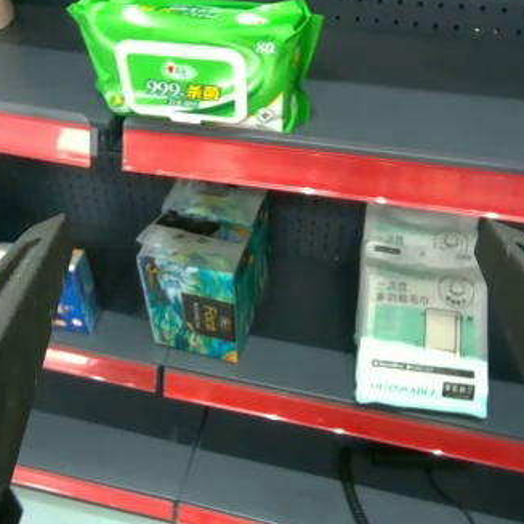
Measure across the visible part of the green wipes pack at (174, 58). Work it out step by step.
True size ≈ 19.0 cm
Opposite edges: (89, 54), (310, 66)
Size in pixels = √((310 - 89)² + (66 - 54)²) = 221 px
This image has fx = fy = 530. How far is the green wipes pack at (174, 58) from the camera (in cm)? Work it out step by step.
Depth = focal length × true size / size in pixels = 530 × 19.0 / 221 = 45.6 cm
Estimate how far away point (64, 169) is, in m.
0.87
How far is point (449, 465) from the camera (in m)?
1.02
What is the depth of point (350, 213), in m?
0.85
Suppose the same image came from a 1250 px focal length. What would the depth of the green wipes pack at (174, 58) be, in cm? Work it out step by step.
Depth = focal length × true size / size in pixels = 1250 × 19.0 / 221 = 107.5 cm
